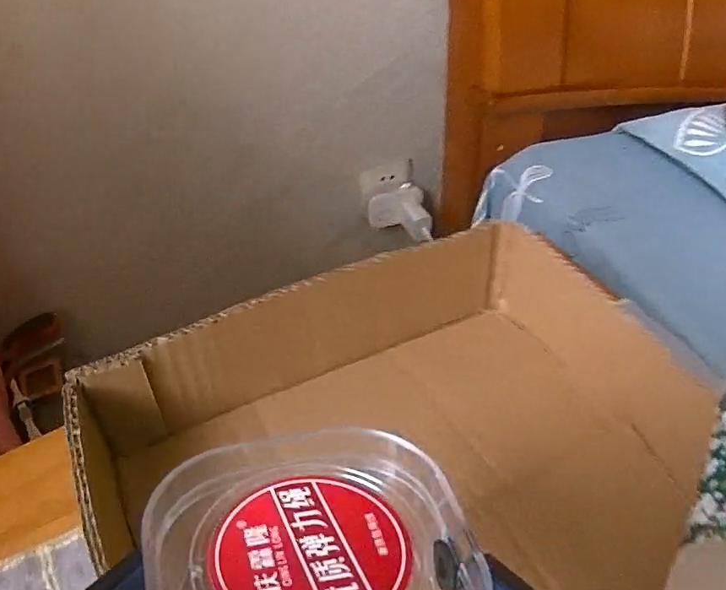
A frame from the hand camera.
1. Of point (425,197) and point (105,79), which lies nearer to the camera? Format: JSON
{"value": "point (105,79)"}
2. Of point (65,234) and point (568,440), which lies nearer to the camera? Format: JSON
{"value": "point (568,440)"}
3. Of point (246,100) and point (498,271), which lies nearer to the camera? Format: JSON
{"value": "point (498,271)"}
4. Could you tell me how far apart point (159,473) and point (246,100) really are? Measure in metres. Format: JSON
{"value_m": 0.62}
